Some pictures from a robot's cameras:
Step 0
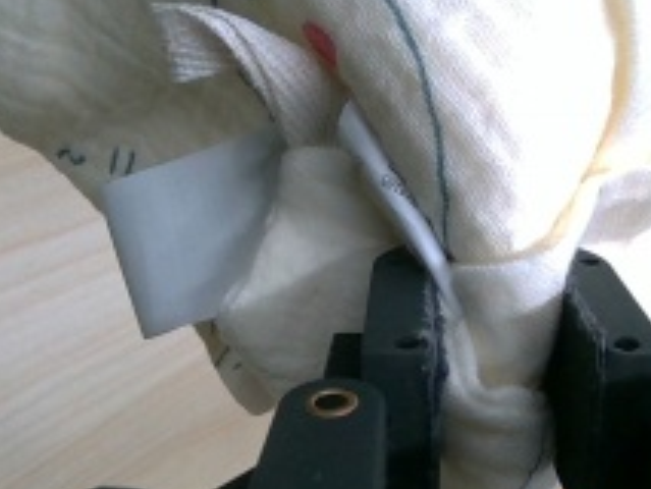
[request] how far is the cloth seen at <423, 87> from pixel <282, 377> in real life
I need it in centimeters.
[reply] 4.6
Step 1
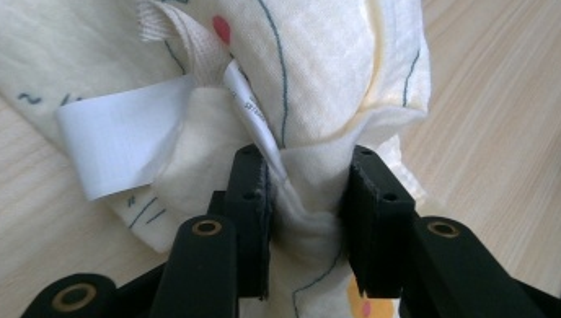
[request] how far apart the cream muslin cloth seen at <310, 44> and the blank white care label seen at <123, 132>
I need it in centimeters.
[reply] 6.1
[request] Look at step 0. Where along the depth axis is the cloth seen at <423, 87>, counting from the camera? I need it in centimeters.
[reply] 7.9
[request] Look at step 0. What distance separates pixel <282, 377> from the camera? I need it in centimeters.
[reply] 9.8
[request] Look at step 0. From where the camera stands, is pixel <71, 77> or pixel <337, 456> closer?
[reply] pixel <337, 456>
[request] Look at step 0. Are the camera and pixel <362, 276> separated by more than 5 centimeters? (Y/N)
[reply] Y.
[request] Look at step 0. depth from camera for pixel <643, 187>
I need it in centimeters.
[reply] 9.0
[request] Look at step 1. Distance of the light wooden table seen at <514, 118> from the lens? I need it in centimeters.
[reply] 21.6
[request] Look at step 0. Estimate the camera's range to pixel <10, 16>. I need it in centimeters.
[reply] 10.7
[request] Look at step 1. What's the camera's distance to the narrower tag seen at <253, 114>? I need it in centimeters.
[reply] 8.7
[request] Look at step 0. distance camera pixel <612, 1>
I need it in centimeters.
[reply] 8.1
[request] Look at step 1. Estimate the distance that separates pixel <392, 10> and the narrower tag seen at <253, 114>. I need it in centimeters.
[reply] 4.3
